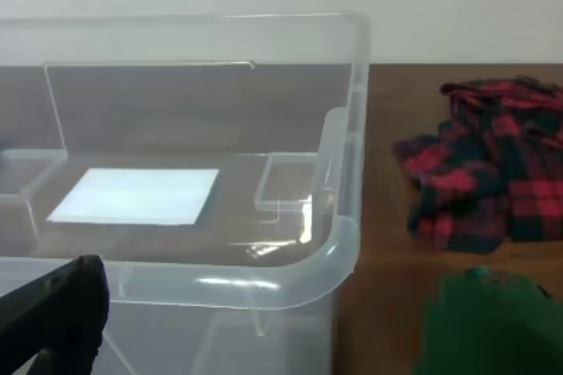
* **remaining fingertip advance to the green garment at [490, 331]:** 11.8 centimeters.
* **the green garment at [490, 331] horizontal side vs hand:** Right.
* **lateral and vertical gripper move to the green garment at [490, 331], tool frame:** Right 8.6 centimeters, then down 14.2 centimeters.
